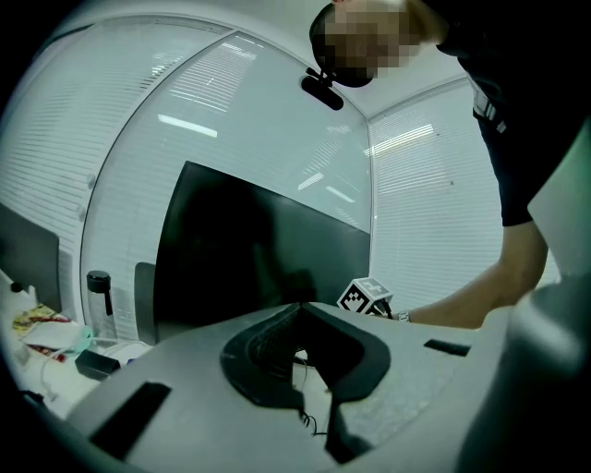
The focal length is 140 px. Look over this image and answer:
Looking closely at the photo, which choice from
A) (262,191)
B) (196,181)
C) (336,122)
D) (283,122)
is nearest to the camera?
(196,181)

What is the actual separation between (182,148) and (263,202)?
1.174 feet

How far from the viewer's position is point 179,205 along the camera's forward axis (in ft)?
0.604

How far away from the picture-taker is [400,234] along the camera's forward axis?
28.34 inches

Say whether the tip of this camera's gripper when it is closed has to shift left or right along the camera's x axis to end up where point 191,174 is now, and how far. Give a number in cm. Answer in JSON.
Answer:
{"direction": "left", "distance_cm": 18.7}

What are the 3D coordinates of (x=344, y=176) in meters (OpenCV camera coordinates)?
(0.279, -0.328, 0.740)

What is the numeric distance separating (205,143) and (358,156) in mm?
914

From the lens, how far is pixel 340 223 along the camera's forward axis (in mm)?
415

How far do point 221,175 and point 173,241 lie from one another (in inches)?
5.56

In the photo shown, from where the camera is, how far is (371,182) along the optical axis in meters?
0.923

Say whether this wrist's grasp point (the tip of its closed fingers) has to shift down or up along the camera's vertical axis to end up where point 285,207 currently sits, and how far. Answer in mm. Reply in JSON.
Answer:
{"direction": "up", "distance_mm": 112}

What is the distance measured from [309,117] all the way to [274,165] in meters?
0.404

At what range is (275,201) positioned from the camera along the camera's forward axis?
0.289 metres

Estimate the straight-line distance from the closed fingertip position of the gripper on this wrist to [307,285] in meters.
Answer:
0.228

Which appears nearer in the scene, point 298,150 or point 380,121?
point 298,150

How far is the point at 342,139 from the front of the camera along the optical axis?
2.471 feet

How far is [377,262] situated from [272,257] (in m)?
0.783

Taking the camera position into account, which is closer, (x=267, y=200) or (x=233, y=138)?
(x=267, y=200)

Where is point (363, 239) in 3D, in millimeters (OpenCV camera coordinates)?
(253, 21, 494)

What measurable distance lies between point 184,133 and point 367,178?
105.6 cm

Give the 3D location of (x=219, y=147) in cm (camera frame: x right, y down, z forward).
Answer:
(-25.6, -29.0, 38.6)

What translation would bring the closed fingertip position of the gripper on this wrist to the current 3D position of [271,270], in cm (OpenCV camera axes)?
(-5.8, 2.0, 16.3)

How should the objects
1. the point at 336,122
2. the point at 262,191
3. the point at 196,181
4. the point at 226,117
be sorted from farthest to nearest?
the point at 336,122 > the point at 226,117 > the point at 262,191 > the point at 196,181

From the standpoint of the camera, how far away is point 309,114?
614 mm

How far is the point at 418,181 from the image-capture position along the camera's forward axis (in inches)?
25.96

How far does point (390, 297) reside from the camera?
0.230m
